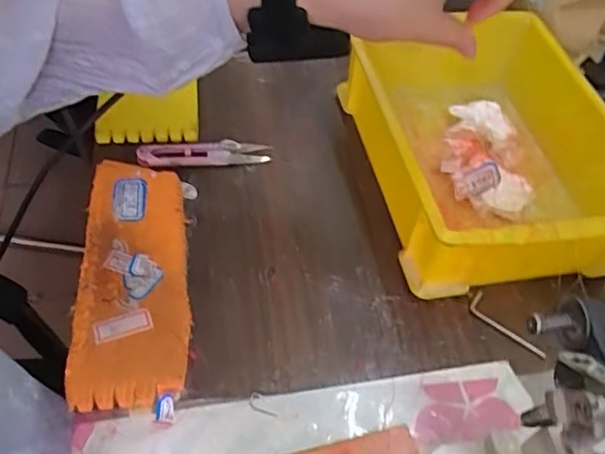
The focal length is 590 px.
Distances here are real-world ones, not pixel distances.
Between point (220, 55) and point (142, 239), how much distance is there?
5.30 inches

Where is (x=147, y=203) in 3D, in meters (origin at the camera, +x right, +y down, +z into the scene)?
(-0.111, -0.017, 0.423)

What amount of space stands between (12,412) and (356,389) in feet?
0.758

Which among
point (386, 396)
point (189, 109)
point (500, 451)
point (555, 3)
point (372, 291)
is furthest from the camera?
point (555, 3)

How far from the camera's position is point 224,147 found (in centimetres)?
47.9

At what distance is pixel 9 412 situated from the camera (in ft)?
1.300

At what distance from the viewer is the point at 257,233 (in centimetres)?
44.0

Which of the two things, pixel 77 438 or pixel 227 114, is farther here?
pixel 227 114

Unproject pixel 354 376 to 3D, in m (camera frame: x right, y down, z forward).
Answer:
(0.032, 0.094, 0.372)

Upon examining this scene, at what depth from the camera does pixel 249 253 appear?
1.399 ft

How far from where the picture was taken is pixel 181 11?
1.089 feet

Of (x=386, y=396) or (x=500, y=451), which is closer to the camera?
(x=500, y=451)

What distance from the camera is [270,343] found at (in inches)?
14.95

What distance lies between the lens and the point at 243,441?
0.342 m

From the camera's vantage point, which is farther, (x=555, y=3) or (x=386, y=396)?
(x=555, y=3)

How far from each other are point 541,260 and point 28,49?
0.342 meters

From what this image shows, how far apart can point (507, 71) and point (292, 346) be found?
401 millimetres

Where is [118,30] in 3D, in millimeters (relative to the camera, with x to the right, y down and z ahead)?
(-104, -112, 338)

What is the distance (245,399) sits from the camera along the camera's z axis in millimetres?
356

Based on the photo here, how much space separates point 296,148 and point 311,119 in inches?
1.52

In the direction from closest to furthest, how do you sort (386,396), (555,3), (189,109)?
1. (386,396)
2. (189,109)
3. (555,3)

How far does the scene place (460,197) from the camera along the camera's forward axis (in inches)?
18.13

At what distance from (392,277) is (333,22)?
180 mm
